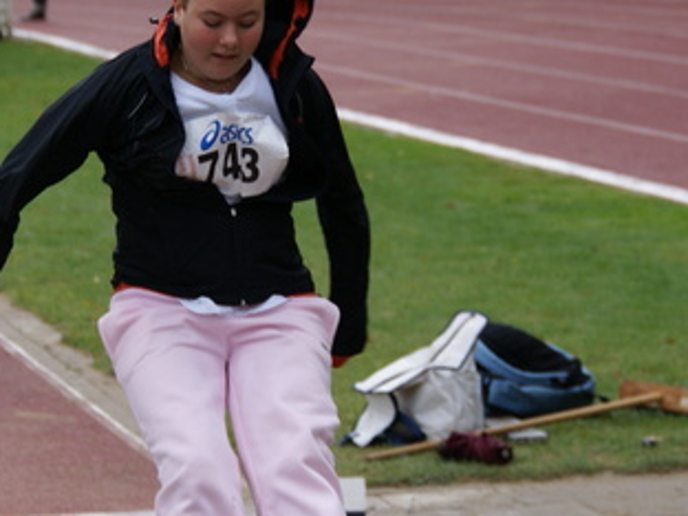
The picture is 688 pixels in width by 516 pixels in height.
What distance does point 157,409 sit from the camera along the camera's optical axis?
4909mm

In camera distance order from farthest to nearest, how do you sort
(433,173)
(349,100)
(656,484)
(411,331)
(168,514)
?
(349,100) > (433,173) > (411,331) > (656,484) > (168,514)

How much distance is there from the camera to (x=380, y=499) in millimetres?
8105

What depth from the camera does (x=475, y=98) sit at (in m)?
22.0

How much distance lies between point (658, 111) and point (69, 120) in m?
16.4

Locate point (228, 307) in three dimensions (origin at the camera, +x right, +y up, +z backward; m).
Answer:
(-0.27, -0.11, -5.07)

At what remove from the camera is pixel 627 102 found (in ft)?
70.9

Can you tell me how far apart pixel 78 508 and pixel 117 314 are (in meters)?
2.90

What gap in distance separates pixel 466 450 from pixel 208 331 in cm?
369

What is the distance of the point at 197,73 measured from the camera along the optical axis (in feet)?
16.5

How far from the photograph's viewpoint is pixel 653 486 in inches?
330

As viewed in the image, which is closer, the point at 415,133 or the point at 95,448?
the point at 95,448

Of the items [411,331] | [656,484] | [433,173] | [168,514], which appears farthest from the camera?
[433,173]

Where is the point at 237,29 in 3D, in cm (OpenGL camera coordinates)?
(-23, 50, -485)

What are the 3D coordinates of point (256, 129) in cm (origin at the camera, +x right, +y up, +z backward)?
(-20, 29, -502)

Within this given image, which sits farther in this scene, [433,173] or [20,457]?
[433,173]

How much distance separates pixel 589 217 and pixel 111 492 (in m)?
7.15

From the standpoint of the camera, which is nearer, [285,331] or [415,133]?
[285,331]

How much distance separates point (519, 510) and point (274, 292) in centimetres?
307

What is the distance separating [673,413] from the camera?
934 cm

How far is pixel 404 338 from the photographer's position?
10700mm

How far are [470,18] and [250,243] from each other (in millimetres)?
26293

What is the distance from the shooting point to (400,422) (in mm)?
9034
